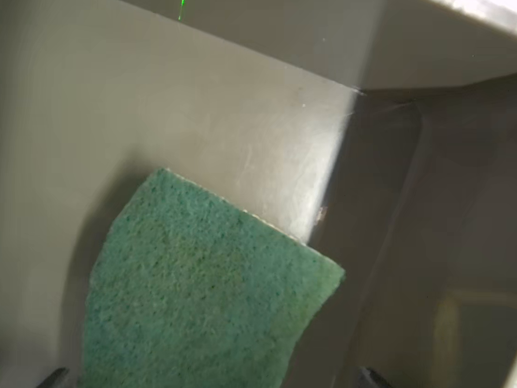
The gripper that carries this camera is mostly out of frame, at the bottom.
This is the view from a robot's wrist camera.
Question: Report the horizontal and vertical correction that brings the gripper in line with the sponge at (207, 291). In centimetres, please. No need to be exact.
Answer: left by 0cm, up by 2cm

